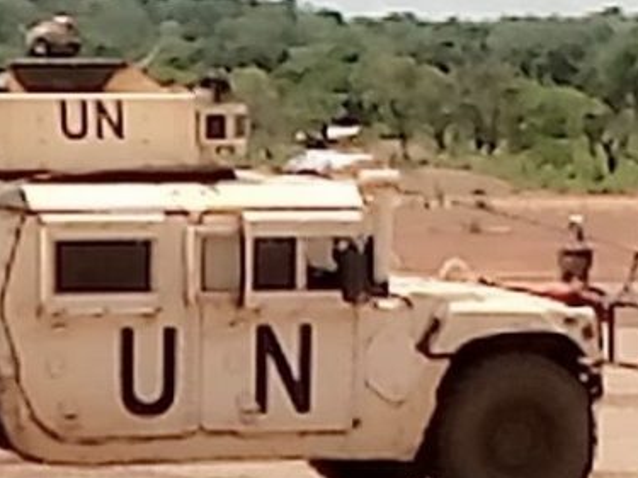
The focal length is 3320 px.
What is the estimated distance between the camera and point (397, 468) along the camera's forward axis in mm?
18743

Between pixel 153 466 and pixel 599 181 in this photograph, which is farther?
pixel 599 181

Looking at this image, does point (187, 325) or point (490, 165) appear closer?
point (187, 325)

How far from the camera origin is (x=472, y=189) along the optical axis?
68775 millimetres

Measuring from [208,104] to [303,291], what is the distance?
1.42 m

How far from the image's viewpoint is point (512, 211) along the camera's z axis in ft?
200

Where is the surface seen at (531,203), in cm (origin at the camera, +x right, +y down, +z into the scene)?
(411, -69, 6429)

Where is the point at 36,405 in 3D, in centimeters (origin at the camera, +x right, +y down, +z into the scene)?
(-147, 87, 1728)

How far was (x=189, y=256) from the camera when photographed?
17304mm

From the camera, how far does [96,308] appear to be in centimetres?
1721

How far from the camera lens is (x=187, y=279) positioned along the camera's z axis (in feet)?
56.8

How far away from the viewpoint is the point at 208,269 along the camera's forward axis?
1737 centimetres

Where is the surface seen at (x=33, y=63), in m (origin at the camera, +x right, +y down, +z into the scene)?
(-1.61, -0.99, 18.71)

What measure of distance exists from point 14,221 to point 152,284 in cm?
80

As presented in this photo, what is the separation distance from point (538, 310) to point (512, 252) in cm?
3112

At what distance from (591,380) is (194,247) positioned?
7.82 feet

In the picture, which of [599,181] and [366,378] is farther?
[599,181]

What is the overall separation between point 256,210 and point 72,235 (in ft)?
3.29

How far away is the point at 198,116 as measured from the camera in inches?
722

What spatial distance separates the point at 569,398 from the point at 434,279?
124 centimetres

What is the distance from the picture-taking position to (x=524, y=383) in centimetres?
1793
